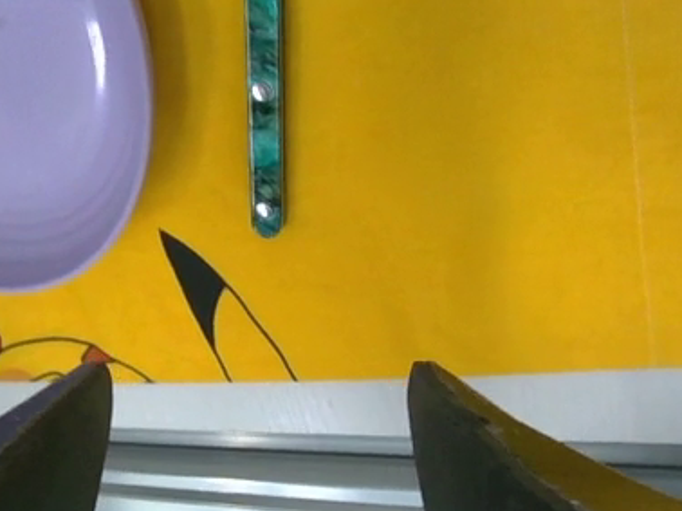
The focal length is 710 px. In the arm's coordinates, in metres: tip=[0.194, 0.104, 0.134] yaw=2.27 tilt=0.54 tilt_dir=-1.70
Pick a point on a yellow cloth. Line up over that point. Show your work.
Yellow cloth: pixel (547, 31)
Spot straight below the gripper: (390, 183)
Error right in the picture: about 0.043 m
Error up in the picture: about 0.056 m
Picture right, in the arm's axes = (cos(yaw), sin(yaw)) = (cos(2.27), sin(2.27)) = (-0.644, 0.765)
Picture up, in the arm's axes = (-sin(yaw), cos(yaw)) = (-0.765, -0.644)
Move = error right * picture right + error up * picture up = 0.043 * (-0.644, 0.765) + 0.056 * (-0.765, -0.644) = (-0.071, -0.003) m
Target = tip + move = (0.194, 0.104) + (-0.071, -0.003) = (0.123, 0.101) m
Length of the move = sqrt((-0.071)^2 + (-0.003)^2) = 0.071 m
Lined up before moving (within 0.02 m)? 0.071 >= 0.02, so no
